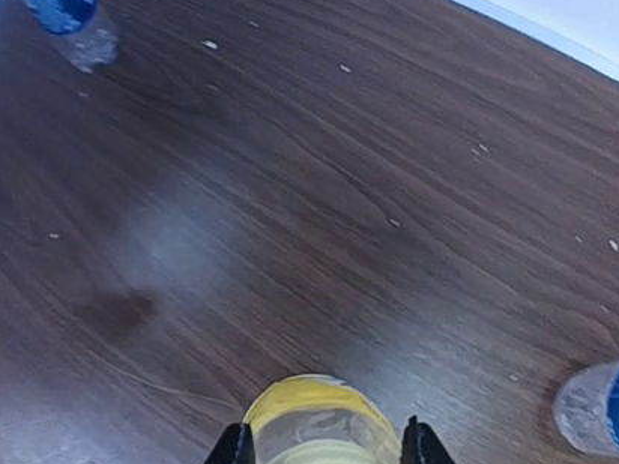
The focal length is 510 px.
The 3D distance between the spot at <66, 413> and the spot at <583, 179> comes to 46.3 centimeters.
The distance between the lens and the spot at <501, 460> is 31.9 centimeters.
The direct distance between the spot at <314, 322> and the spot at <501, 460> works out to 16.9 centimeters.
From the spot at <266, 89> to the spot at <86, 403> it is 31.1 centimeters.
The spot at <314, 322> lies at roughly 37.0 centimeters from the camera.
